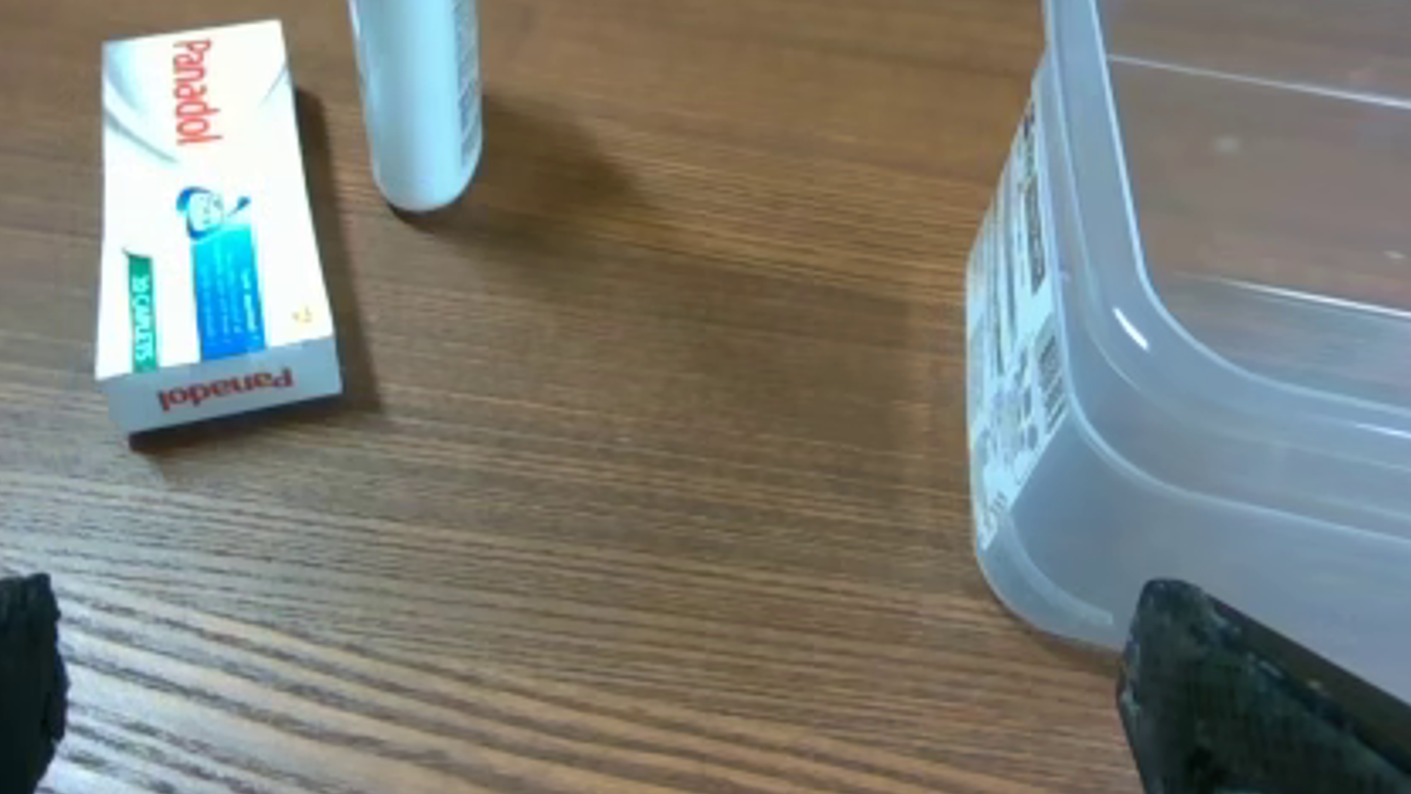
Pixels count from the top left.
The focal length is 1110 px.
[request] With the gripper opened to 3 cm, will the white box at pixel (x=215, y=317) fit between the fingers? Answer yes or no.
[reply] No.
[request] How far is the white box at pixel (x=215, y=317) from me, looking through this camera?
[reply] The estimated depth of the white box at pixel (x=215, y=317) from the camera is 24.5 cm.
